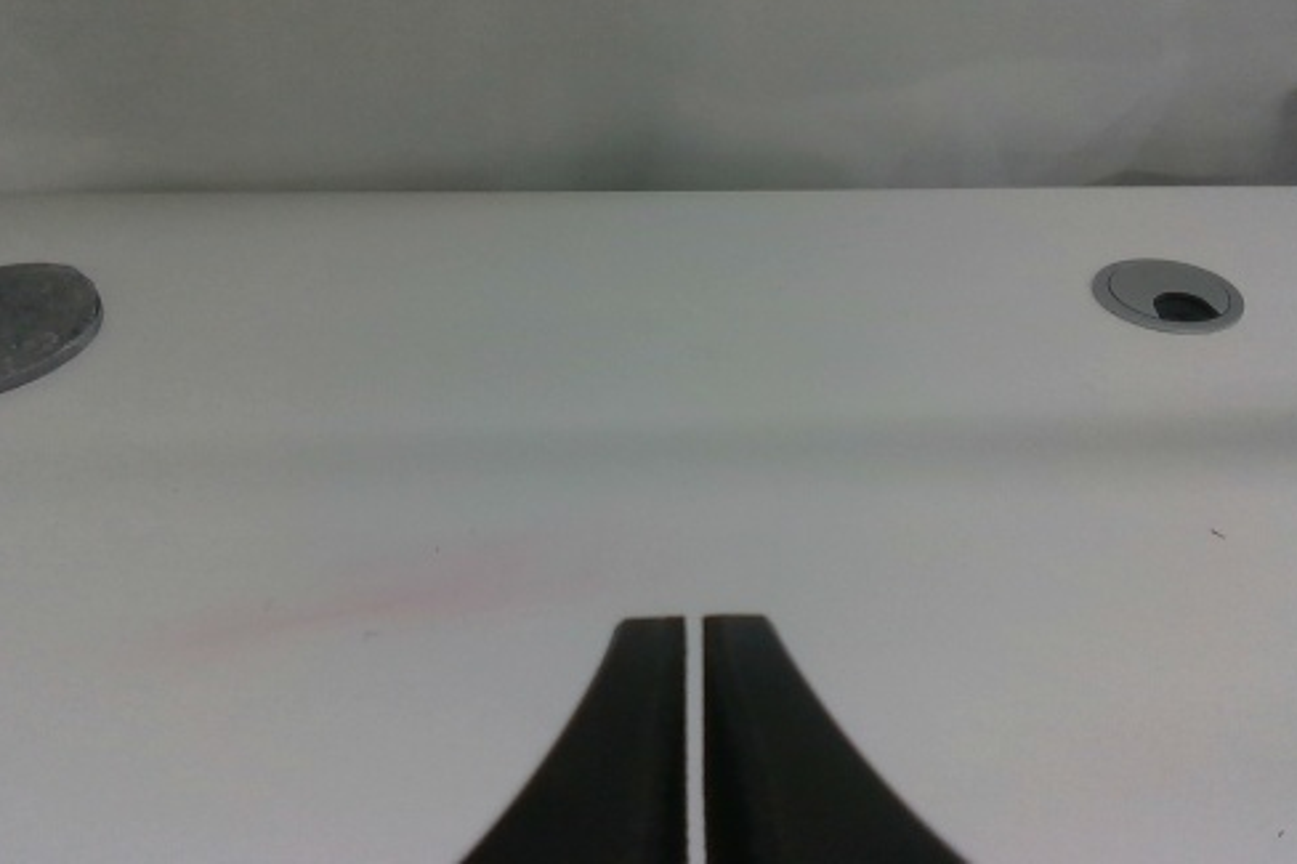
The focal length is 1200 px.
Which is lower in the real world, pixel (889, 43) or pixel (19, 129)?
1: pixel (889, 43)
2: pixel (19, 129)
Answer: 2
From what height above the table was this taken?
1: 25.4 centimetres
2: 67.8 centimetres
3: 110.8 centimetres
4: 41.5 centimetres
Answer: 1
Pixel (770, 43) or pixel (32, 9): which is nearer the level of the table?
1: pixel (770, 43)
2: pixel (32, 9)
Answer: 1
